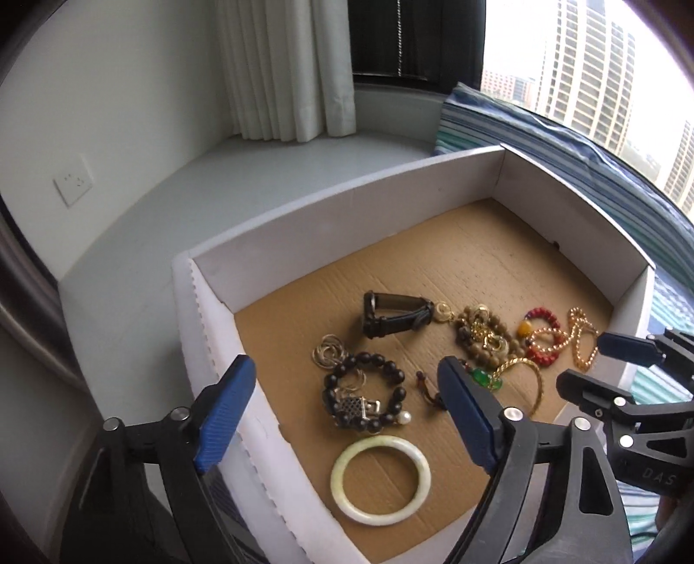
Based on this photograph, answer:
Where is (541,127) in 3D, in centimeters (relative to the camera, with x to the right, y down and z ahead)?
(42.7, -34.3, 38.2)

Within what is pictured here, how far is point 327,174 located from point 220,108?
47.3 cm

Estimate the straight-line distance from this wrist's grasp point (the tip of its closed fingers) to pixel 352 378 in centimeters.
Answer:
10.9

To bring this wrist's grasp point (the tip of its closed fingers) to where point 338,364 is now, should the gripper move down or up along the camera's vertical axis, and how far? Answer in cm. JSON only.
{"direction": "down", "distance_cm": 3.5}

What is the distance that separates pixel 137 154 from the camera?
0.46m

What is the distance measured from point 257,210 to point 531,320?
0.42 m

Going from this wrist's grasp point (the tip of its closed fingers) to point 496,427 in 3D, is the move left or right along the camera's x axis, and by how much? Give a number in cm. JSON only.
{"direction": "right", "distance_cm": 4.7}

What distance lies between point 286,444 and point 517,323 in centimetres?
26.1

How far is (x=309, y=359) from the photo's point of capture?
0.24 m

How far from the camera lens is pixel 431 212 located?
352 millimetres

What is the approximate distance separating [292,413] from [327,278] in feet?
0.50

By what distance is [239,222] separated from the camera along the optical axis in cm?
39.4

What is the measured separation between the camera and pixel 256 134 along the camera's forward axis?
611mm

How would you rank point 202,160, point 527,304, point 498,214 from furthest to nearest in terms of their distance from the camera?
point 202,160 → point 498,214 → point 527,304

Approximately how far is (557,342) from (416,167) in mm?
257

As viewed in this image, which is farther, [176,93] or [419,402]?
[176,93]

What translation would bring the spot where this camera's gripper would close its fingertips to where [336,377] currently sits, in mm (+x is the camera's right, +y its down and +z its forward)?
(-7, 44, 93)

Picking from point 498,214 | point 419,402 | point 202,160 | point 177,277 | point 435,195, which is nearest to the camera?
point 177,277

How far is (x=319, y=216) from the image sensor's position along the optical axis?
25.6cm

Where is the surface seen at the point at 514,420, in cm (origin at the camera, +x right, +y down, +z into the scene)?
(5.3, 4.2, 6.3)

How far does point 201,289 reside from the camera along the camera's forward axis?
0.20m

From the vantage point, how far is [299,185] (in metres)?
0.45

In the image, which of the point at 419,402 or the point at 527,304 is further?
the point at 527,304

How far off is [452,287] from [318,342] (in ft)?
0.52

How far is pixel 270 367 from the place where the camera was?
0.24 meters

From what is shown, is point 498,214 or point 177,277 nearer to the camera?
point 177,277

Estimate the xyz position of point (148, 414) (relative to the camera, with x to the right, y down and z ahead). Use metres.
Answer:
(-0.213, 0.139, 0.208)
